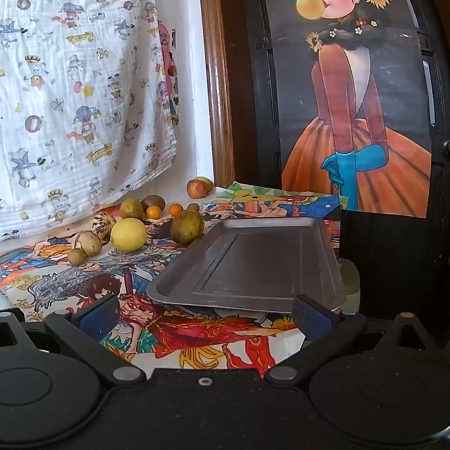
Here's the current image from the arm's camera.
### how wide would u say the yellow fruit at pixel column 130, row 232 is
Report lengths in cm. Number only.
5.6

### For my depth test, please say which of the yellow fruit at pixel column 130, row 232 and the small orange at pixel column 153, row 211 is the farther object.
small orange

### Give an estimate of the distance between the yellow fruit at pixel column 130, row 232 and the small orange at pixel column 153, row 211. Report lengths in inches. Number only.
8.0

